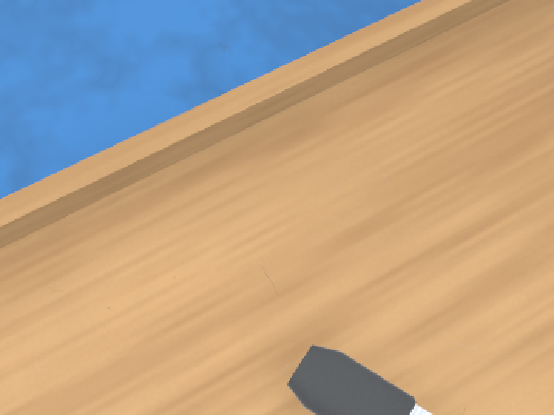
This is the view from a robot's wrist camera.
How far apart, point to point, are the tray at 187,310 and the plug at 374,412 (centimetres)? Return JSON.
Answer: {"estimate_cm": 4.8}
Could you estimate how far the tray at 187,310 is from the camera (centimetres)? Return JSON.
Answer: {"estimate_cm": 18.3}
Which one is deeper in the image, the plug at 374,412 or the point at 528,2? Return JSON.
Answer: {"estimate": "point at 528,2"}
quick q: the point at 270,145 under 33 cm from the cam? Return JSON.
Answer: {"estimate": true}
